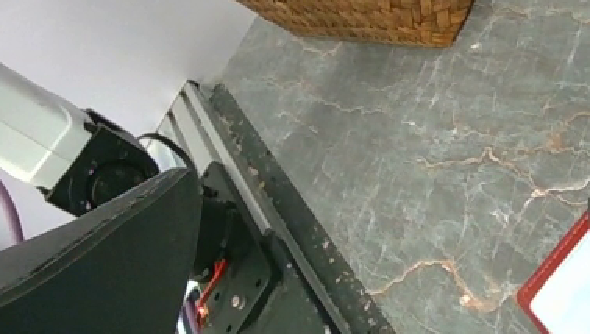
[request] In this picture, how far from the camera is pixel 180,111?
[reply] It's roughly 81.2cm from the lens.
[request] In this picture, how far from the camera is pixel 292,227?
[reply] It's roughly 51.9cm from the lens.
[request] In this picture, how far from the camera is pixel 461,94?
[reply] It's roughly 40.6cm from the lens.
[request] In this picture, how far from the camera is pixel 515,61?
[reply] It's roughly 37.5cm from the lens.
